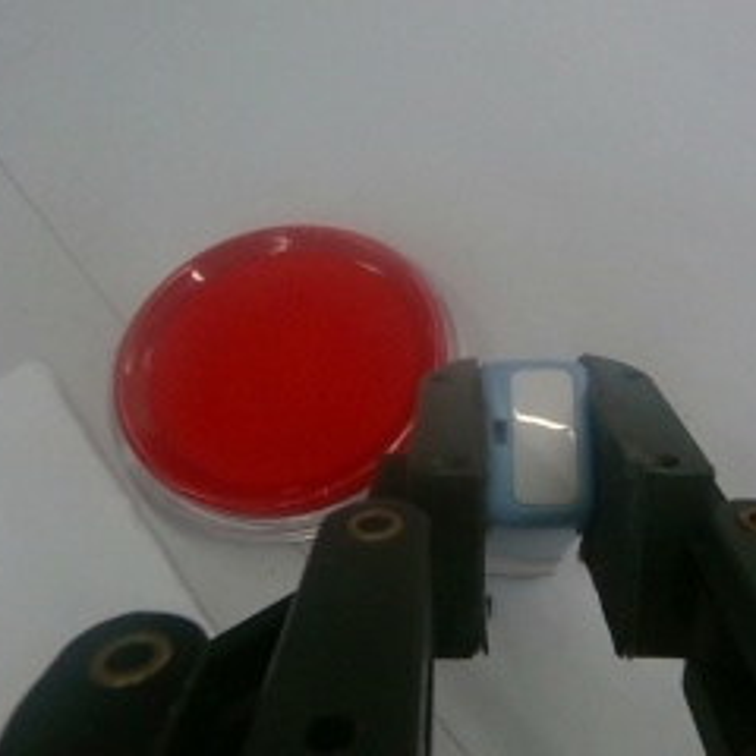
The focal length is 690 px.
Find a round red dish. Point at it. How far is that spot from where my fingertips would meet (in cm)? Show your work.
Where the fingertips would meet: at (522, 417), depth ≈ 11.2 cm
Round red dish: at (285, 338), depth ≈ 16.1 cm
Forward = object depth − fingertip depth = 16.1 − 11.2 = 4.9 cm
Right of the fingertips ≈ -5.2 cm
Down from the fingertips ≈ -1.6 cm
Total distance = √(forward² + right² + down²) = √(4.9² + (-5.2)² + (-1.6)²) = 7.3 cm
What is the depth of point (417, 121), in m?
0.214
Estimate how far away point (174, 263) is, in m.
0.189
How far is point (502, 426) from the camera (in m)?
0.092
